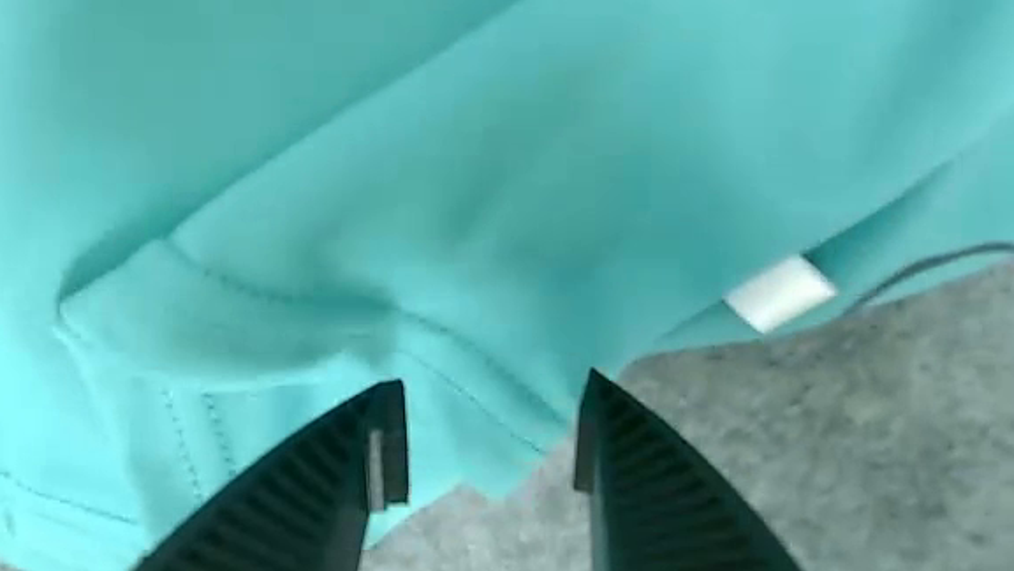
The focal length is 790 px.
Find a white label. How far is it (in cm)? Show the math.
Position in the image: (777, 291)
Edge pixels: (740, 316), (818, 272)
Apparent span = sqrt((818 - 740)^2 + (316 - 272)^2) = 90 px
True span ≈ 1.4 cm
Distance = focal length * true span / apparent span = 790 * 1.4 / 90 = 12.3 cm
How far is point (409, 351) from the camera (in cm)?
13.9
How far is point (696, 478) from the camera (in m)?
0.101
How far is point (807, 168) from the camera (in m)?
0.126
